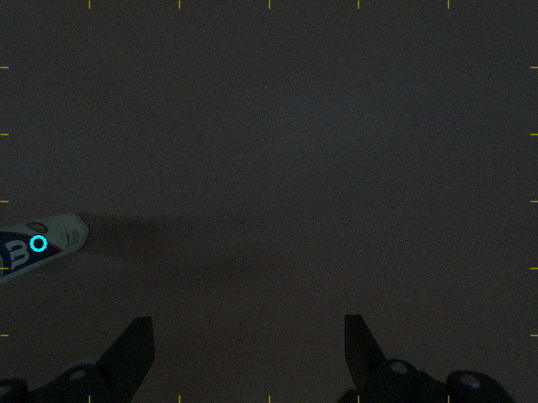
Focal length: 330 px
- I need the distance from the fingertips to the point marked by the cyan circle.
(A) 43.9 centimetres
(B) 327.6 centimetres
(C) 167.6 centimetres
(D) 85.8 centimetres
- (A) 43.9 centimetres
